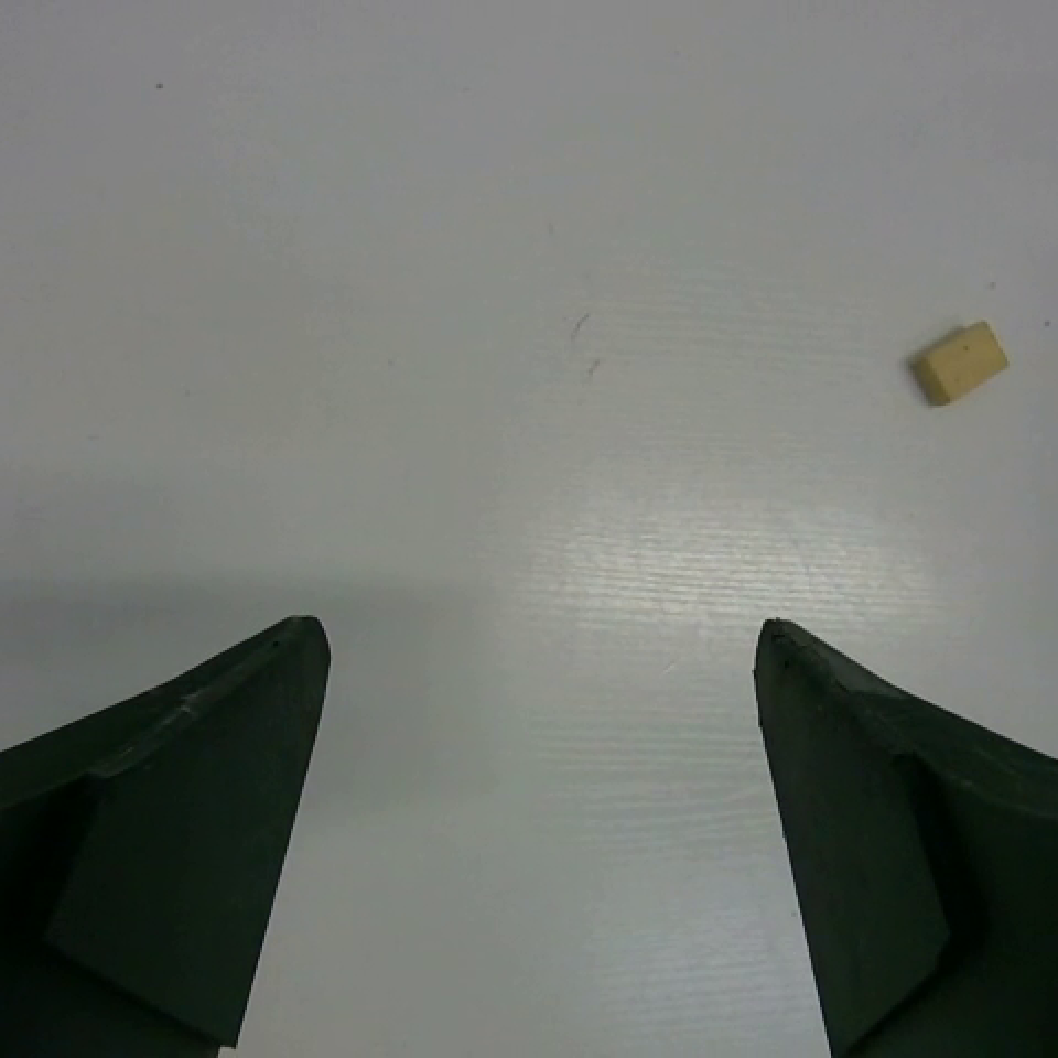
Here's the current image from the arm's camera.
<question>Looking at the tan eraser, how wide is it (mm)?</question>
<answer>The real width of the tan eraser is roughly 22 millimeters.</answer>
<question>In this picture, how far from the camera is the tan eraser (mm)?</question>
<answer>From the look of it, the tan eraser is 347 millimeters from the camera.</answer>
<question>The length of the tan eraser is what (mm)?</question>
<answer>Physically, the tan eraser is about 36 millimeters in length.</answer>
